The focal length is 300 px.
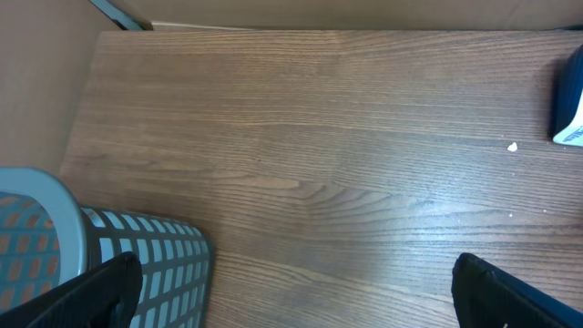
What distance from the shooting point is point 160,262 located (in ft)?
0.97

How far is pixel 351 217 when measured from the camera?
419 millimetres

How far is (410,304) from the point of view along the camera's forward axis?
0.38 m

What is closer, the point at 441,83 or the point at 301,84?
the point at 441,83

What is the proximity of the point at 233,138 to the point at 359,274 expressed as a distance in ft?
0.93

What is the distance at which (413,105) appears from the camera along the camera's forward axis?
0.43m

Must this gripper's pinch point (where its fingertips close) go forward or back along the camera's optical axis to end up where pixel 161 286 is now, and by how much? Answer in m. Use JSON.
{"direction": "forward", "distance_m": 0.203}

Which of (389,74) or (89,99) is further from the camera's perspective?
(89,99)

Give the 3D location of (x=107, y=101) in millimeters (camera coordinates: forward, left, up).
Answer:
(565, 359, 123)

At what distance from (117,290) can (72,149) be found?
0.61 m

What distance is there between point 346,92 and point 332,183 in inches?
5.65

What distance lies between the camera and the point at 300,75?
482 millimetres

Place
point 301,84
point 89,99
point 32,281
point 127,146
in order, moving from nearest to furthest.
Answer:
point 32,281 → point 301,84 → point 127,146 → point 89,99

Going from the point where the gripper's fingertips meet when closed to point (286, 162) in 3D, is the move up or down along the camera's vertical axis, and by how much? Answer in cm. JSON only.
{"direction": "up", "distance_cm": 3.8}

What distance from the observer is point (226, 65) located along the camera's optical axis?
1.702 ft

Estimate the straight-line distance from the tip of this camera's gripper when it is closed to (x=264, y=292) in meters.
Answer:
0.36

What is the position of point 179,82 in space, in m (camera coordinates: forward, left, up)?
(0.534, 0.206, 0.150)

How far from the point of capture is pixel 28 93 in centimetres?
50.4

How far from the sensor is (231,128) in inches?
19.35

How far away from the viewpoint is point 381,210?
1.350 ft

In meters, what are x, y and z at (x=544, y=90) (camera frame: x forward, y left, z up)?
(0.393, -0.337, 0.100)

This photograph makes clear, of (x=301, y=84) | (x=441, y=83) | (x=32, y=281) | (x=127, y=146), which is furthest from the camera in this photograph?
(x=127, y=146)

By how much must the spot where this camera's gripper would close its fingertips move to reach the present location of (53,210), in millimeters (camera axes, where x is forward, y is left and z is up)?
(101, 161, 3)

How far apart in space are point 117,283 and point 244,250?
38.0 cm

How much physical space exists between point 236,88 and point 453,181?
364 mm

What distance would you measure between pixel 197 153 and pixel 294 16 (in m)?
0.28

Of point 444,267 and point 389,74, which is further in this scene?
point 389,74
